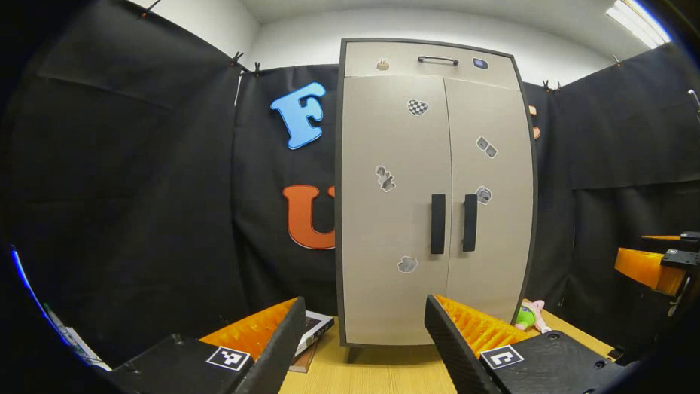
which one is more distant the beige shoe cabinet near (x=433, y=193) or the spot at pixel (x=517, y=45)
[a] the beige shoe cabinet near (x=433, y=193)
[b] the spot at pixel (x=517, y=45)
b
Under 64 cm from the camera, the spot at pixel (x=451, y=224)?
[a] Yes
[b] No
a
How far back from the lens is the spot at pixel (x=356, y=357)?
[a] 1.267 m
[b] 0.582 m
b
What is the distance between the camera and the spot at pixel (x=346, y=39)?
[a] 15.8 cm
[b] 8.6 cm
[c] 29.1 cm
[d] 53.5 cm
d
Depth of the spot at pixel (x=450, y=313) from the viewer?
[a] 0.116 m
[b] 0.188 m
a
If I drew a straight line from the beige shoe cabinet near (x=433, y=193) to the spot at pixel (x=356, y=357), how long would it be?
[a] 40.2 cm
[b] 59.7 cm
b
